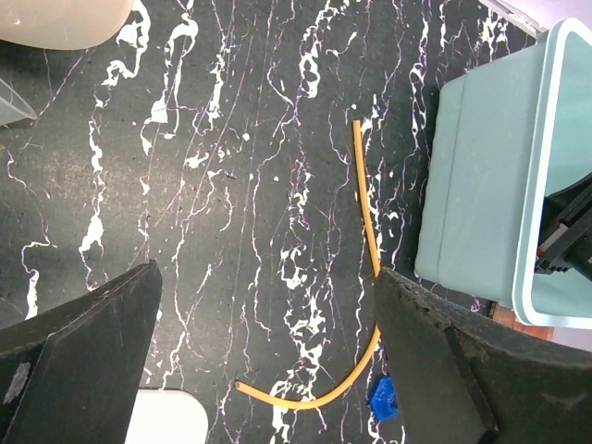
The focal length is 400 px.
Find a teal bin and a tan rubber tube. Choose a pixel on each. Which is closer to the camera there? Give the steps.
Teal bin: at (540, 120), depth ≈ 35.9 cm
Tan rubber tube: at (284, 402), depth ≈ 39.5 cm
Comparison: 35.9 < 39.5
Closer: teal bin
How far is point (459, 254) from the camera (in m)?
0.422
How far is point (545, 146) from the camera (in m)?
0.355
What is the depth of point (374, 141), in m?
0.445
